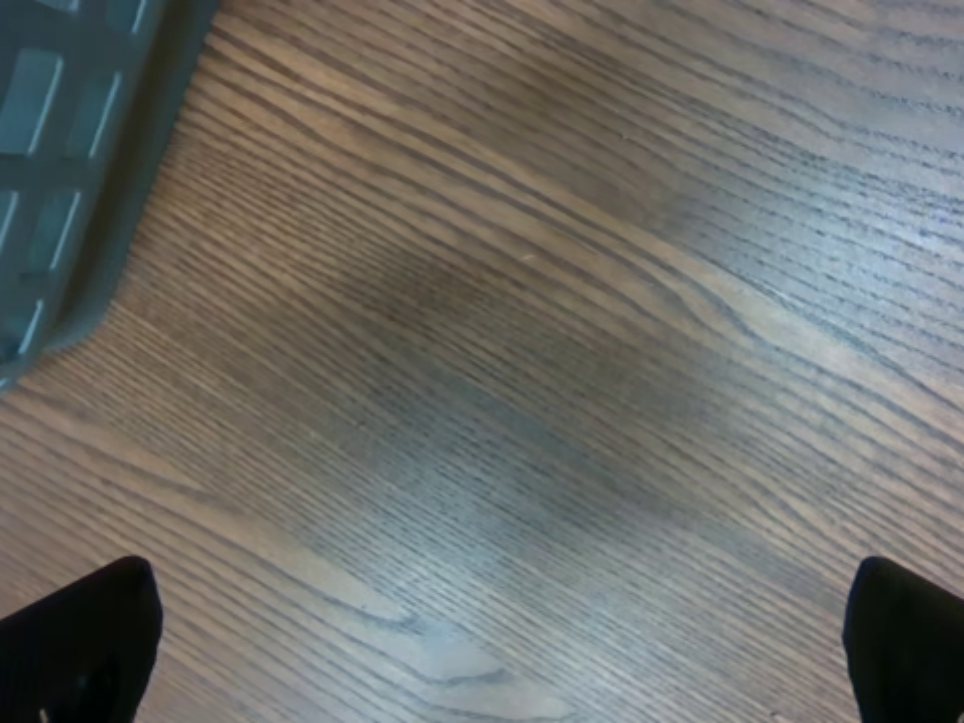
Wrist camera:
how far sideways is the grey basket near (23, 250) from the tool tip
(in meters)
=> left 0.127
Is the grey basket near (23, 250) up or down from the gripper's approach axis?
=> up
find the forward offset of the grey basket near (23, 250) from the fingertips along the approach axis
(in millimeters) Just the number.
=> 100
